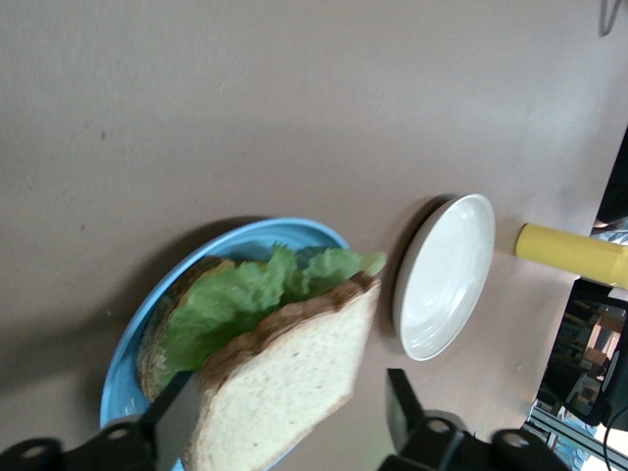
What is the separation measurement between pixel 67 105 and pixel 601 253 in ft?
2.230

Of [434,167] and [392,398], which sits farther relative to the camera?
[434,167]

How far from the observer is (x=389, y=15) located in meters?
0.284

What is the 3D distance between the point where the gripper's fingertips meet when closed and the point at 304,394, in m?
0.053

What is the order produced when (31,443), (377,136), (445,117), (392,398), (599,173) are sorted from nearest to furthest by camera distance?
(31,443) < (392,398) < (377,136) < (445,117) < (599,173)

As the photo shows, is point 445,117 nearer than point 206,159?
No

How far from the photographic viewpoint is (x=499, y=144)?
1.609 feet

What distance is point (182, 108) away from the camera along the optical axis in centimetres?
19.8

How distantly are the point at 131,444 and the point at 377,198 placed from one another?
0.272 m

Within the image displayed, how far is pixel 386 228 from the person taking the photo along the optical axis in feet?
1.181

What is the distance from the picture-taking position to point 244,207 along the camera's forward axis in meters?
0.243

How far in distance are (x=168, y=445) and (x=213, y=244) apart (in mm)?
104

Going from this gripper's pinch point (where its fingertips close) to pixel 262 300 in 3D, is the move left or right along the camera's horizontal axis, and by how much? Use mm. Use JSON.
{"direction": "left", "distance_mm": 22}

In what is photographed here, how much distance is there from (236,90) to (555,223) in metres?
0.822

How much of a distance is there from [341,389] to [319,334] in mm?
55

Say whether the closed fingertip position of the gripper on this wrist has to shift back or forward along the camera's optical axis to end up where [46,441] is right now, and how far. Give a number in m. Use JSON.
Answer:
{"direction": "back", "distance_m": 0.060}

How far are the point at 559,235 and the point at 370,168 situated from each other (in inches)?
18.31

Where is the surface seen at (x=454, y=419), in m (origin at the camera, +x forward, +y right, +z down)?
(0.106, 0.039, 0.051)

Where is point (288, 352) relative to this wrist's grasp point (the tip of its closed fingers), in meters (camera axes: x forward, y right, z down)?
(0.026, -0.004, -0.006)

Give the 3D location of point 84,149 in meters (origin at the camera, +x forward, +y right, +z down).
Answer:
(0.173, -0.106, -0.041)

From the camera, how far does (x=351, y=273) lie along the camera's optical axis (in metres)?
0.263

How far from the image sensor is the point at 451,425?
4.28 inches

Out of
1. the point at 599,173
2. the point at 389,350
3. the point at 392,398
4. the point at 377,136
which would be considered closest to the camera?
the point at 392,398

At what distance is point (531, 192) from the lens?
0.635 m

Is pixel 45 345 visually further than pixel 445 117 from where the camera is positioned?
No

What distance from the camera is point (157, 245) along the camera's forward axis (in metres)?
0.209

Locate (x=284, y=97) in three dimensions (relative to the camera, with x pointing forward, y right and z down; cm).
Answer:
(24.0, -2.1, -9.0)
